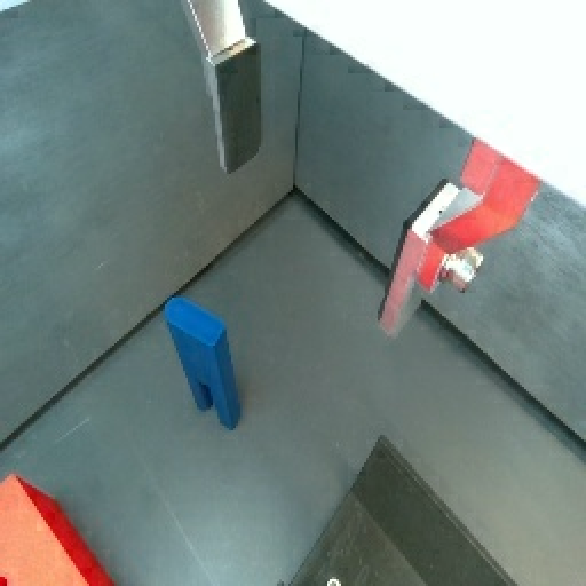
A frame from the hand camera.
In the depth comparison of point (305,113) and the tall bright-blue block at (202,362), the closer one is the tall bright-blue block at (202,362).
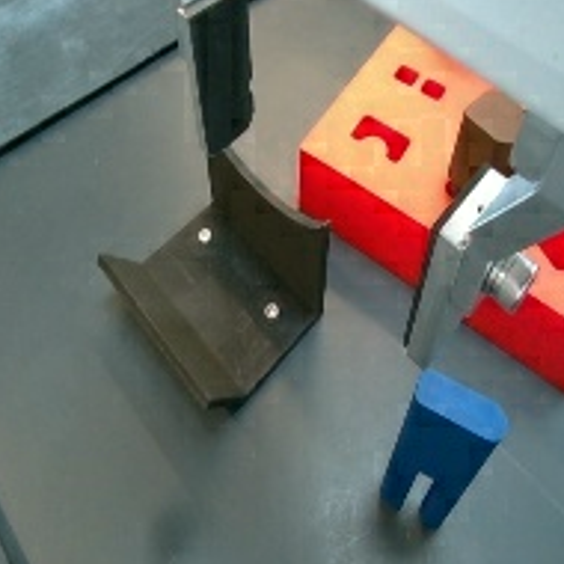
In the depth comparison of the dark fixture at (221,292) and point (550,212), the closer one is point (550,212).
